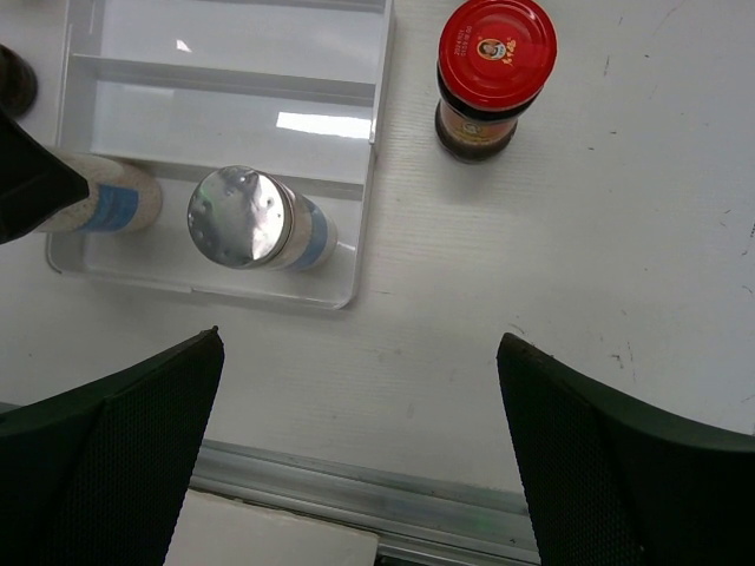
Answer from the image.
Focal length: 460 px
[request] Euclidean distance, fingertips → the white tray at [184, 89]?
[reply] 0.368 m
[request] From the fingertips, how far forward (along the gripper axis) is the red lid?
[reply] 0.185 m
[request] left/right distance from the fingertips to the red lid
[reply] 0.073 m to the right
